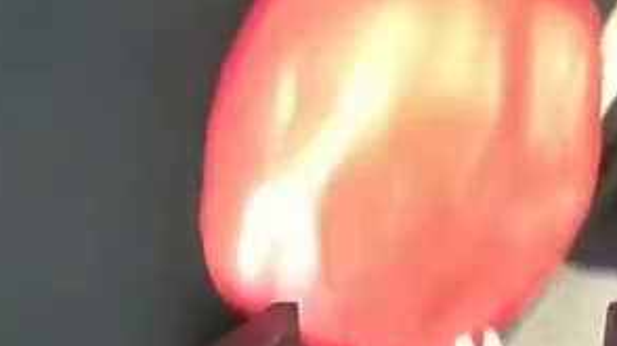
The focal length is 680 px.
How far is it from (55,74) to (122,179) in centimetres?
3.2

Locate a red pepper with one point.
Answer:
(401, 162)

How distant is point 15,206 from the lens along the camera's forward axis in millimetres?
190

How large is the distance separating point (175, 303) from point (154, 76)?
72mm

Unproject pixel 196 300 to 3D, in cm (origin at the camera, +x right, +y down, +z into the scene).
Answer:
(-3.4, 4.0, 21.4)

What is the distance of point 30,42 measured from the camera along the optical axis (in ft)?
0.563

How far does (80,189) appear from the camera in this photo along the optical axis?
0.626 feet

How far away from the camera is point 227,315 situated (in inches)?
8.61

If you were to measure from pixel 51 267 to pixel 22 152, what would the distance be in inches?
1.42

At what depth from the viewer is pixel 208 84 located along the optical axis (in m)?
0.184

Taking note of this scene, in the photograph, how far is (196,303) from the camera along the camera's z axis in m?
0.215

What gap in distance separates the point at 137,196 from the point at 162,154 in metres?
0.014

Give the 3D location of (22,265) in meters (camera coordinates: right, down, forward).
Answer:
(-0.079, 0.026, 0.198)

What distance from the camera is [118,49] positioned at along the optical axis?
0.176 metres

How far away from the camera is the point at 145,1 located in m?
0.172
